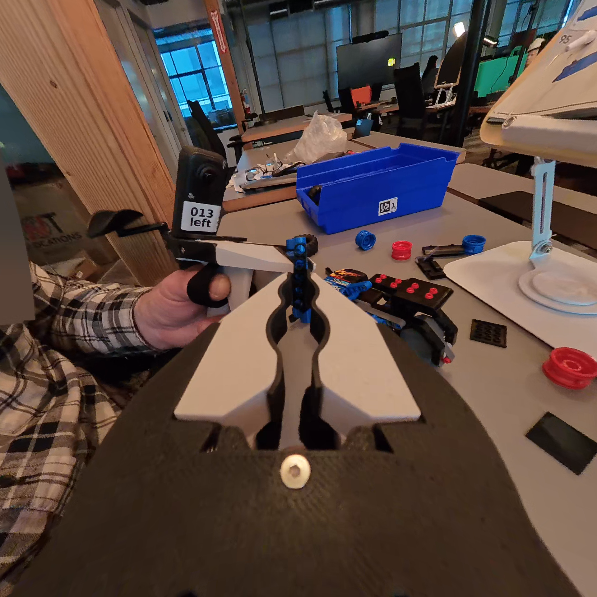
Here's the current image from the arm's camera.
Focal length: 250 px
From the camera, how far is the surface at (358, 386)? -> 7.1 cm
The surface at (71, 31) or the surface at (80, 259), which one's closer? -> The surface at (71, 31)
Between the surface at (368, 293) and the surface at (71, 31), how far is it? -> 70.7 cm
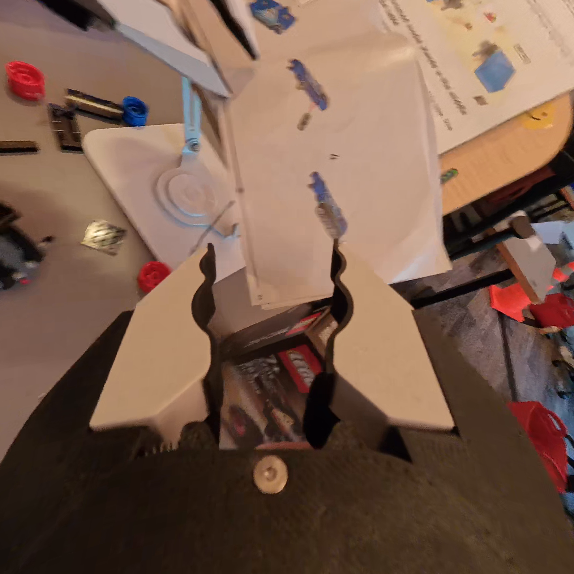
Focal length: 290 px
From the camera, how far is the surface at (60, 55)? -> 33.0 cm
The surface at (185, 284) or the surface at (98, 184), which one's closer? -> The surface at (185, 284)
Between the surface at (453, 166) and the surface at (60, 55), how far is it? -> 46.1 cm
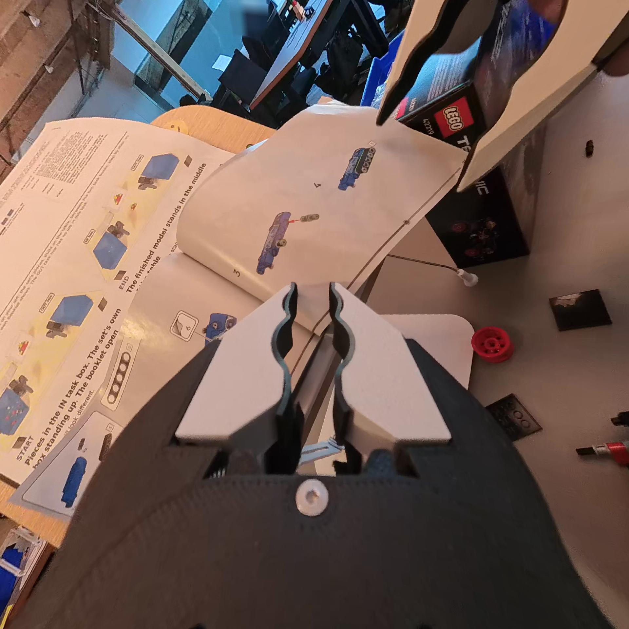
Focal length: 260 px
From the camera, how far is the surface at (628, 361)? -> 19.7 cm
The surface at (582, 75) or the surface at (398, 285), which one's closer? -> The surface at (582, 75)
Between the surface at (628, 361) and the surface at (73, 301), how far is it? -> 42.0 cm
